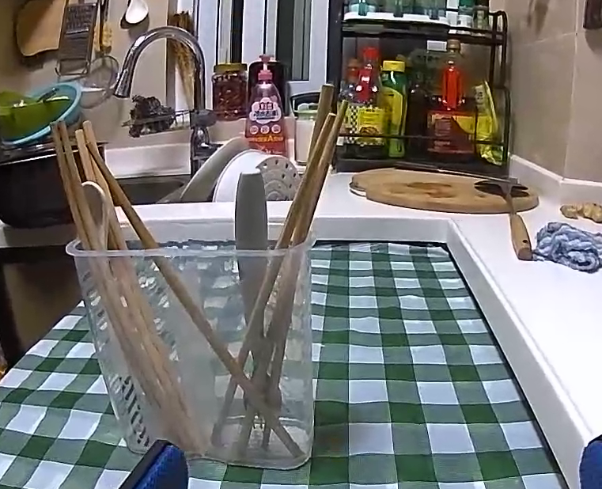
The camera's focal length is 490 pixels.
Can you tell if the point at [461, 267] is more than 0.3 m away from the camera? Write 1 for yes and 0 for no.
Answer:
1
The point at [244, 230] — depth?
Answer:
25.5 cm.
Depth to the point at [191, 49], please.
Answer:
105.6 cm.
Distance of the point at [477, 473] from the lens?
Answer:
Close to 27.4 cm.
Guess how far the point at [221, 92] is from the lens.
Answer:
The camera is 123.8 cm from the point at [221, 92].
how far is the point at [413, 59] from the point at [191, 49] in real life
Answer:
Roughly 52.2 cm in a straight line.
